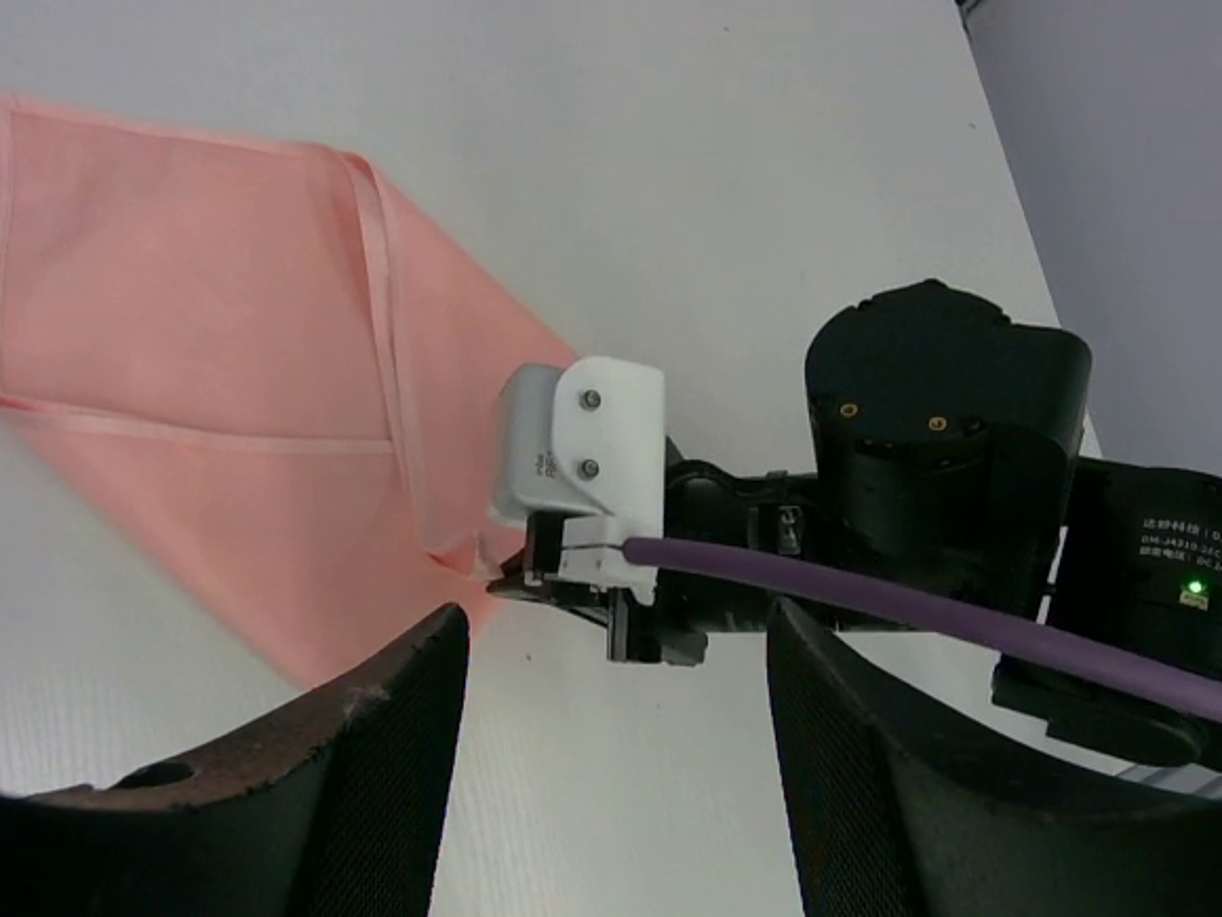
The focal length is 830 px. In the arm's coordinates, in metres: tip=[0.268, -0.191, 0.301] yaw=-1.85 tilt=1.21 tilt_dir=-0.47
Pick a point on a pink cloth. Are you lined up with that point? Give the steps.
Pink cloth: at (230, 332)
Spot straight below the gripper: (346, 697)
Offset right in the picture ~ -0.073 m
Offset up in the picture ~ 0.177 m
Picture right, in the arm's axes = (cos(yaw), sin(yaw)) = (cos(-1.85), sin(-1.85)) = (-0.276, -0.961)
Picture up, in the arm's axes = (-sin(yaw), cos(yaw)) = (0.961, -0.276)
Move = offset right * picture right + offset up * picture up = -0.073 * (-0.276, -0.961) + 0.177 * (0.961, -0.276) = (0.190, 0.021) m
Goal = tip + move = (0.268, -0.191) + (0.190, 0.021) = (0.458, -0.170) m
Length of the move = sqrt(0.190**2 + 0.021**2) = 0.191 m
Lined up (within 0.02 m)? 0.191 >= 0.02, so no
